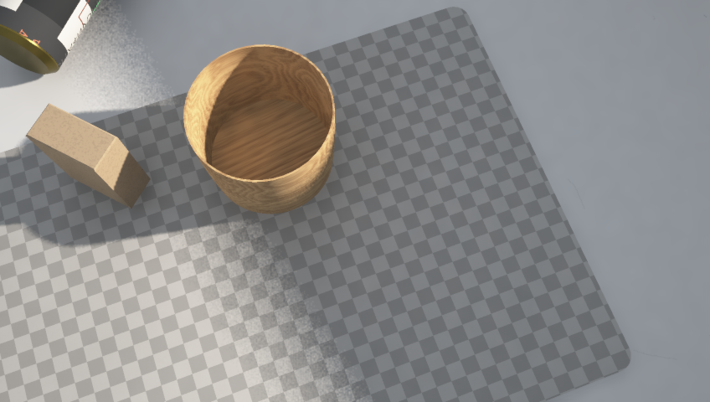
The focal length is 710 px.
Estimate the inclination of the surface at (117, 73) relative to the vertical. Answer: 90°.
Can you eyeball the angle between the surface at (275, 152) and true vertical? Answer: 90°.
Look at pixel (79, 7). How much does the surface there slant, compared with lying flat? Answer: 78°.
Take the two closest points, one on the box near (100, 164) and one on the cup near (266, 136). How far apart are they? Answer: 1.4 in.
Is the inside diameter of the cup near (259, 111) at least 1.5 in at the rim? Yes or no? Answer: Yes.
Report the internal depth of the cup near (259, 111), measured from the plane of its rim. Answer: 2.4 in.
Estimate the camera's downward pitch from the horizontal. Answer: 72°.
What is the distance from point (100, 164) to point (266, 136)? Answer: 4.3 in.
